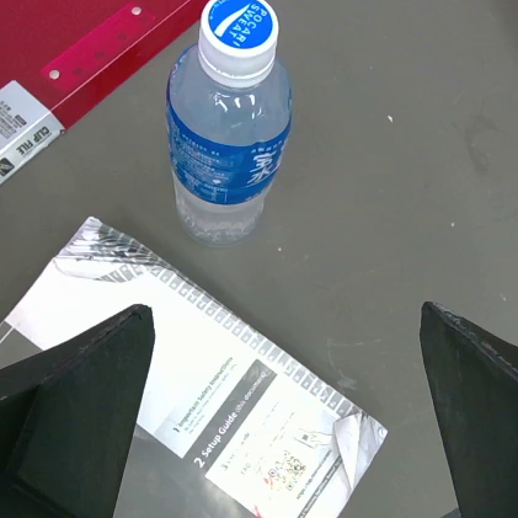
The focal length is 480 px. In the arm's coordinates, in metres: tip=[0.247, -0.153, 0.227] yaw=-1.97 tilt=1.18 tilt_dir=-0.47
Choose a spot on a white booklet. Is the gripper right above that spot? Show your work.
White booklet: pixel (246, 417)
Going straight down, the gripper lands at: (245, 364)
Gap right in the image: about 0.001 m
Gap up in the image: about -0.035 m
Image right, in the arm's axes = (cos(yaw), sin(yaw)) = (cos(-1.97), sin(-1.97)) = (-0.389, -0.921)
Image up, in the arm's axes = (-sin(yaw), cos(yaw)) = (0.921, -0.389)
Move = gap right * image right + gap up * image up = 0.001 * (-0.389, -0.921) + (-0.035) * (0.921, -0.389) = (-0.033, 0.013) m
New position = tip + move = (0.247, -0.153) + (-0.033, 0.013) = (0.214, -0.140) m
Distance to move = sqrt((-0.033)^2 + 0.013^2) = 0.035 m
Lined up (within 0.02 m)? 0.035 >= 0.02, so no
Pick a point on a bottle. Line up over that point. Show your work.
Bottle: pixel (228, 91)
Going straight down, the gripper lands at: (245, 364)
Gap right in the image: about -0.020 m
Gap up in the image: about 0.095 m
Image right, in the arm's axes = (cos(yaw), sin(yaw)) = (cos(-1.97), sin(-1.97)) = (-0.389, -0.921)
Image up, in the arm's axes = (-sin(yaw), cos(yaw)) = (0.921, -0.389)
Move = gap right * image right + gap up * image up = -0.020 * (-0.389, -0.921) + 0.095 * (0.921, -0.389) = (0.095, -0.019) m
New position = tip + move = (0.247, -0.153) + (0.095, -0.019) = (0.342, -0.172) m
Distance to move = sqrt(0.095^2 + (-0.019)^2) = 0.097 m
Lined up before moving (within 0.02 m)? 0.097 >= 0.02, so no
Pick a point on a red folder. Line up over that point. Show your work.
Red folder: pixel (3, 49)
Going straight down, the gripper lands at: (245, 364)
Gap right in the image: about -0.196 m
Gap up in the image: about 0.238 m
Image right, in the arm's axes = (cos(yaw), sin(yaw)) = (cos(-1.97), sin(-1.97)) = (-0.389, -0.921)
Image up, in the arm's axes = (-sin(yaw), cos(yaw)) = (0.921, -0.389)
Move = gap right * image right + gap up * image up = -0.196 * (-0.389, -0.921) + 0.238 * (0.921, -0.389) = (0.295, 0.088) m
New position = tip + move = (0.247, -0.153) + (0.295, 0.088) = (0.542, -0.065) m
Distance to move = sqrt(0.295^2 + 0.088^2) = 0.308 m
Lined up before moving (within 0.02 m)? 0.308 >= 0.02, so no
